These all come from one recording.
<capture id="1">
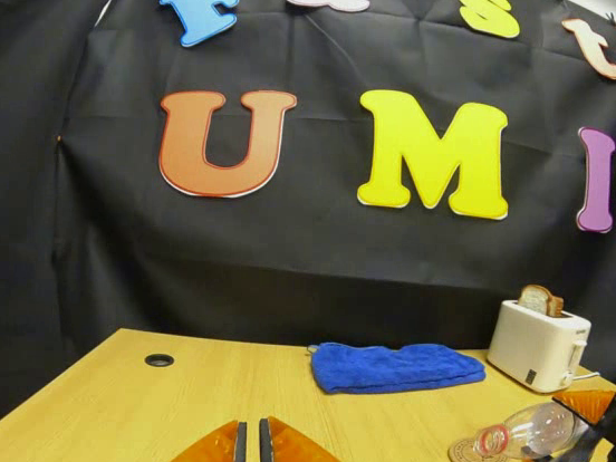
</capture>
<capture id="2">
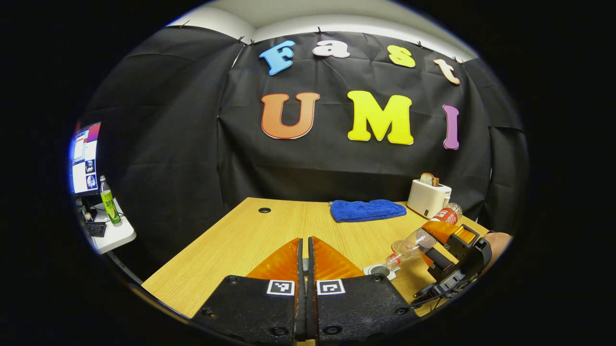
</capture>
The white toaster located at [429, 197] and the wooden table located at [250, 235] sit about 27.9 inches from each other.
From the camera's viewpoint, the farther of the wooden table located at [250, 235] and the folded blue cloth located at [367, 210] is the folded blue cloth.
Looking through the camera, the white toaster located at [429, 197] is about 19.8 inches away.
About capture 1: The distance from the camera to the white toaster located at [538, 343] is 21.6 inches.
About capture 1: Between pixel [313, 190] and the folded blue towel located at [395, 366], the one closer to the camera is the folded blue towel located at [395, 366].
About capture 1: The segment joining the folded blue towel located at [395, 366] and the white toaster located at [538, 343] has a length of 11.5 inches.
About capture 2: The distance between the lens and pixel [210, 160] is 28.2 inches.
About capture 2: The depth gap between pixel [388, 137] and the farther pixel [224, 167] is 4.8 inches.
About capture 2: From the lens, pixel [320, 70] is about 27.5 inches away.
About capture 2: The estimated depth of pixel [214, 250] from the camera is 11.7 inches.
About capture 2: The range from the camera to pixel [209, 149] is 27.7 inches.
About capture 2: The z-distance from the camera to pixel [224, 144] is 30.3 inches.
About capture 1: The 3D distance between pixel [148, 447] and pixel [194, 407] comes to 4.8 inches.
